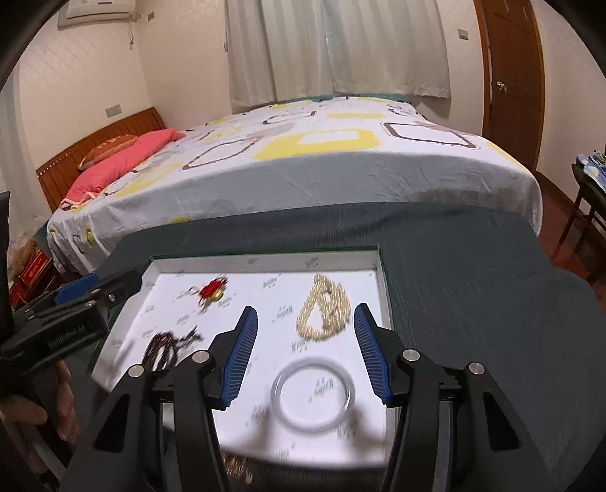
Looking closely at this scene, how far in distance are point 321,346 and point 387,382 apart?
0.468 ft

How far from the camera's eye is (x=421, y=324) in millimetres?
203

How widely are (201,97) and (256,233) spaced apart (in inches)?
74.40

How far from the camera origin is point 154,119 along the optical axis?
154.3 centimetres

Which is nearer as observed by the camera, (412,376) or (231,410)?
(412,376)

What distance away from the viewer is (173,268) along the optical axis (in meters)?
0.305

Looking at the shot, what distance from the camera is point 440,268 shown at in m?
0.252

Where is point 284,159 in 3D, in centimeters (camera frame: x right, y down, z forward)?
(-3.9, -17.2, 39.8)

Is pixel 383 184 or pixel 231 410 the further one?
pixel 383 184

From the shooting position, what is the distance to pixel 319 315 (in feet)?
0.745

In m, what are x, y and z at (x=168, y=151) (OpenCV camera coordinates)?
(-0.718, -0.536, 0.970)

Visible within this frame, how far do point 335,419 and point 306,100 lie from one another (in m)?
1.737

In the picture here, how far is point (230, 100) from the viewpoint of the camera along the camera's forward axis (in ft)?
4.973

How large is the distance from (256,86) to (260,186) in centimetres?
150.5

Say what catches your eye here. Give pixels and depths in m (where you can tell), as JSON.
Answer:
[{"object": "clear bangle", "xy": [313, 396]}, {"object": "cream bead necklace", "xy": [326, 312]}, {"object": "shallow white tray", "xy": [265, 262], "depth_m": 0.274}, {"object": "dark red bead necklace", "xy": [164, 350]}]

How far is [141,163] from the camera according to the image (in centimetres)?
98.1

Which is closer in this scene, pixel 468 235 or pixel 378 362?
pixel 378 362

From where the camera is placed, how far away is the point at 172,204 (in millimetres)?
479
